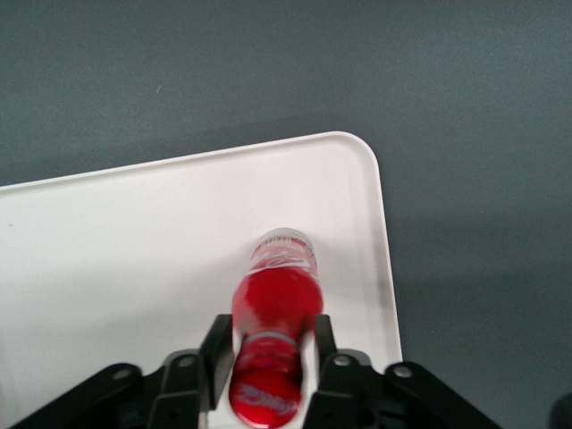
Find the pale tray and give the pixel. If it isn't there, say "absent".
(135, 233)
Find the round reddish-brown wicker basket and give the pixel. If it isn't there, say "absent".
absent
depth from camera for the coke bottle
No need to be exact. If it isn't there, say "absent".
The depth of the coke bottle is 155 mm.
